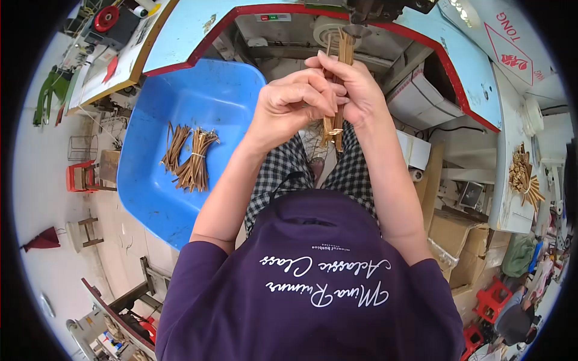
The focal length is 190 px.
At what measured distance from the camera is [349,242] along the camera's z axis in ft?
0.823

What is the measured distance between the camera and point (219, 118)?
0.582 meters

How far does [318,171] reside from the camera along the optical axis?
37.40 inches

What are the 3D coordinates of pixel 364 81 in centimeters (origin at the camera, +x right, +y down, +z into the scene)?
(7.9, -12.2, 18.2)

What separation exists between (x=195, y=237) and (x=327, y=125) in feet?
0.915

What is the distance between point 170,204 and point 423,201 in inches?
42.46

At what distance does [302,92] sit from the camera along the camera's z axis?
163mm

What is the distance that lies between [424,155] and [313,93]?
2.574ft

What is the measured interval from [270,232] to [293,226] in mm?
40

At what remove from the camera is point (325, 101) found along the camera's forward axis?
17.5cm

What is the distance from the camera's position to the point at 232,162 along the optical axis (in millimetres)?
241

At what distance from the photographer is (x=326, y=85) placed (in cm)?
17.5

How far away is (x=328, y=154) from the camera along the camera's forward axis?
3.282 feet

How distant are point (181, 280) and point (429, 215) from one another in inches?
33.36

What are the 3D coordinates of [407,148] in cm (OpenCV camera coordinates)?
(48.4, -16.1, 69.5)

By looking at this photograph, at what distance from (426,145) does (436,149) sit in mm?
54

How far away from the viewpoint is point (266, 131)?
0.193 meters

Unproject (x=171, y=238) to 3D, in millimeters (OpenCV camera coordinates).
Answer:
(-413, 176, 491)
